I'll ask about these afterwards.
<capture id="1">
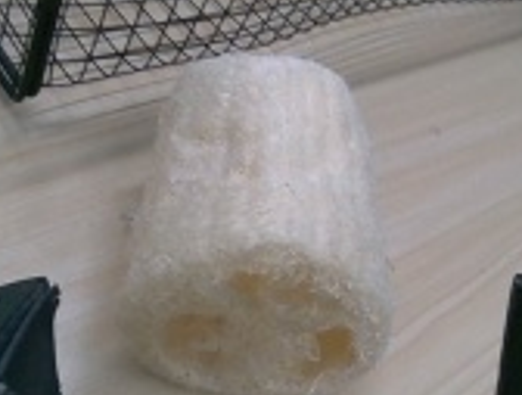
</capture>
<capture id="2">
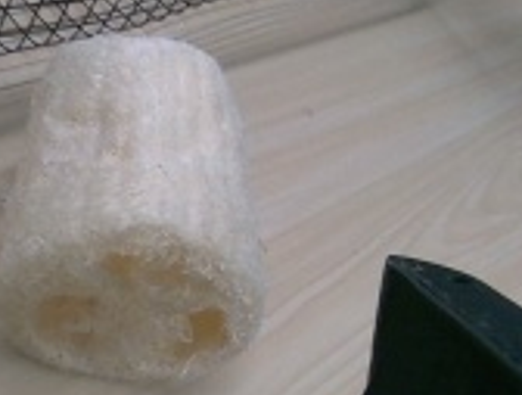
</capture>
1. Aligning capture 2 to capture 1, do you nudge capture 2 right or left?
Right.
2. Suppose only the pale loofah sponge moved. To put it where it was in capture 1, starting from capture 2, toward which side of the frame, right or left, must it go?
Right.
